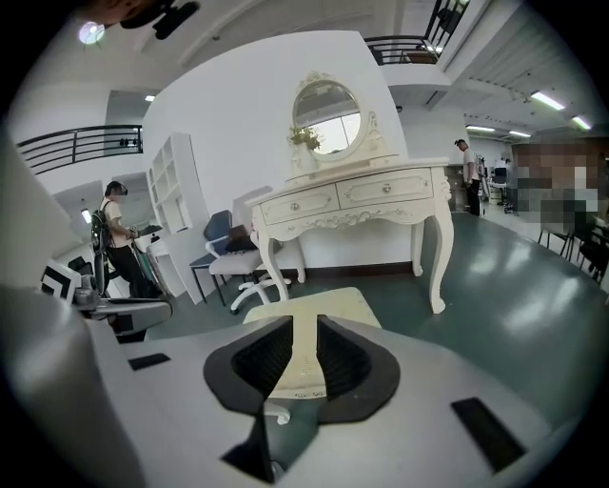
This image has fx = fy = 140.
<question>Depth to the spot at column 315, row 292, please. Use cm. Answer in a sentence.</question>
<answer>Seen from the camera, the spot at column 315, row 292 lies at a depth of 108.9 centimetres.</answer>
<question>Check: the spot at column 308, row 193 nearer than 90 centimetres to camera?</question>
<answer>Yes.</answer>
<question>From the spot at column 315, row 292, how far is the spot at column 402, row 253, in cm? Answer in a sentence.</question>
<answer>Measured point to point, the spot at column 315, row 292 and the spot at column 402, row 253 are 73.2 centimetres apart.</answer>
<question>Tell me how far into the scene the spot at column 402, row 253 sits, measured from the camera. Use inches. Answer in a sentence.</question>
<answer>Along the camera's viewing axis, the spot at column 402, row 253 is 37.6 inches out.</answer>
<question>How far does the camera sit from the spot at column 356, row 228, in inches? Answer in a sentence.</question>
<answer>The spot at column 356, row 228 sits 40.1 inches from the camera.</answer>
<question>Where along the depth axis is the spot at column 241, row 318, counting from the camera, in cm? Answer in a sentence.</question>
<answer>The camera is separated from the spot at column 241, row 318 by 96.8 centimetres.</answer>
